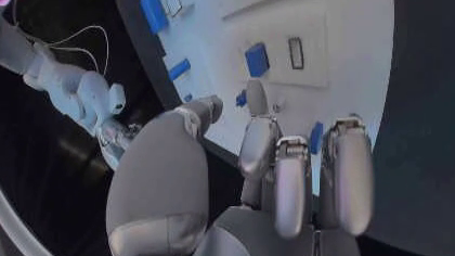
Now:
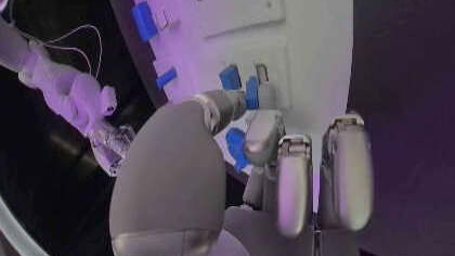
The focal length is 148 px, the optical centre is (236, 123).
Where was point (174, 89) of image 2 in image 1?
[187, 82]
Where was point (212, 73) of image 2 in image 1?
[233, 56]
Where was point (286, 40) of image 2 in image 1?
[323, 9]
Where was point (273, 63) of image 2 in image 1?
[308, 36]
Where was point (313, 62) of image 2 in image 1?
[353, 32]
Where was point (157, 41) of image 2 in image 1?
[167, 33]
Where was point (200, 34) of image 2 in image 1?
[220, 13]
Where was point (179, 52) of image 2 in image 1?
[193, 40]
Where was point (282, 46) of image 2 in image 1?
[319, 15]
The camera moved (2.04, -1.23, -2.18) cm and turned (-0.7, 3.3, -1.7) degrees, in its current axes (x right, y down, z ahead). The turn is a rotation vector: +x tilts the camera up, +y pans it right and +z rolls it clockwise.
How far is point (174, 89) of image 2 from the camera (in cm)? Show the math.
Same point in image 1: (187, 82)
Lens distortion: too large to triangulate
Depth by eye: about 32.0 cm
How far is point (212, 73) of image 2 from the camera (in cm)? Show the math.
Same point in image 1: (233, 56)
Lens distortion: too large to triangulate
Depth by eye: about 19.3 cm
